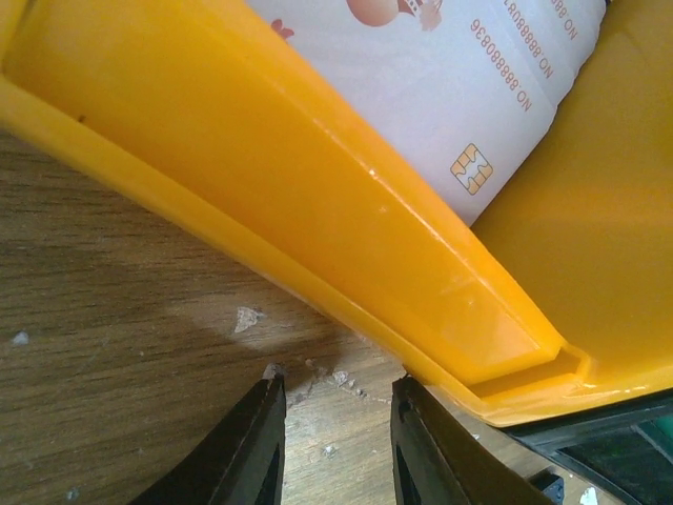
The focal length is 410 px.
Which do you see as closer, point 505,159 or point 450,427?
point 450,427

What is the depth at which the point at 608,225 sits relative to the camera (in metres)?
0.085

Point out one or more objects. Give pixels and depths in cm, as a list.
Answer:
- orange bin [317, 210]: 5.3 cm

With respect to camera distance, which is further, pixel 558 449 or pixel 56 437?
pixel 558 449

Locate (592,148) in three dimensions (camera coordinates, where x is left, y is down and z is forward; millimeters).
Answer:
(-59, -25, 94)

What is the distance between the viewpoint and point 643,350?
0.073 m

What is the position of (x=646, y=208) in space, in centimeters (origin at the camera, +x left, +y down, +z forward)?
(-6.2, -1.0, 8.1)

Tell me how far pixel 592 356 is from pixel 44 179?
0.104m

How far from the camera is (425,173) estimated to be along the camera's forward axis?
93 millimetres

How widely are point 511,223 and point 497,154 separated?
0.017 meters

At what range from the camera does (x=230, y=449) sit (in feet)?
0.206

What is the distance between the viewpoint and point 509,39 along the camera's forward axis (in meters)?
0.093

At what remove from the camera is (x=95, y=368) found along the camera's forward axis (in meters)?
0.077

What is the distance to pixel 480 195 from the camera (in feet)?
0.328

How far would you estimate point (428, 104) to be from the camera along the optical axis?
8.9cm

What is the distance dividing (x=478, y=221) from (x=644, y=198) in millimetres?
37

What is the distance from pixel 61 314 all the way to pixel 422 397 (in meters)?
0.068

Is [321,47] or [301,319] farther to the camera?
[301,319]
